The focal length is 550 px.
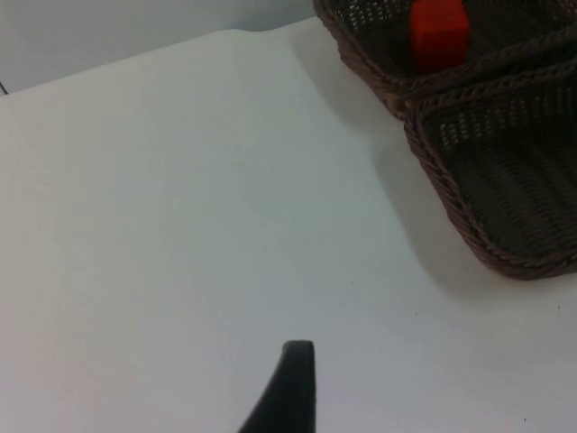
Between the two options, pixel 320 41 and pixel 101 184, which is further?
pixel 320 41

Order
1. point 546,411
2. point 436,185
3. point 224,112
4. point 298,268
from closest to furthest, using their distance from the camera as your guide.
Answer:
point 546,411, point 436,185, point 298,268, point 224,112

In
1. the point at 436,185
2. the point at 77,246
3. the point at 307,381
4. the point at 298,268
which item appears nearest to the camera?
the point at 307,381

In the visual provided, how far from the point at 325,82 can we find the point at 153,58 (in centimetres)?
21.3

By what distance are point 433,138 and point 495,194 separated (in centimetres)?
7.3

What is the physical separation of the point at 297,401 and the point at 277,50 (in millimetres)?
614

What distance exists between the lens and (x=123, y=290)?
48.3cm

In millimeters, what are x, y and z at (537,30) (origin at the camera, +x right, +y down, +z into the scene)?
(268, -214, 607)

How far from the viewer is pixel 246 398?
1.374 feet

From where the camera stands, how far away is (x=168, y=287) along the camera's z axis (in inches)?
18.94

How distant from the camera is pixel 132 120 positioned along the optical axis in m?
0.608

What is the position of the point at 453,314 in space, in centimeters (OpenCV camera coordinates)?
(12.9, 7.0, 44.4)

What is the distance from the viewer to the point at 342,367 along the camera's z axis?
1.397 feet

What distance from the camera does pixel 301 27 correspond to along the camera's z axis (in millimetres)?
677

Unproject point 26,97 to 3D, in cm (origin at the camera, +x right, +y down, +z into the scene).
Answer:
(-30.6, -14.9, 64.4)

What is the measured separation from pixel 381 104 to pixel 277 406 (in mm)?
535

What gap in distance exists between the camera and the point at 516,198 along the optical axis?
48.4 cm

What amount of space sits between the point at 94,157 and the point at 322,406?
1.150ft

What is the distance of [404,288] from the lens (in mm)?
461

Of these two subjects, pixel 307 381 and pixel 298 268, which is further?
pixel 298 268

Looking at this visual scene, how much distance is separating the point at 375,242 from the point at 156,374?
21.4cm

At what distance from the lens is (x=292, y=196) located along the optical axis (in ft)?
1.730

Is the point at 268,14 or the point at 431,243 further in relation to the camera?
the point at 268,14
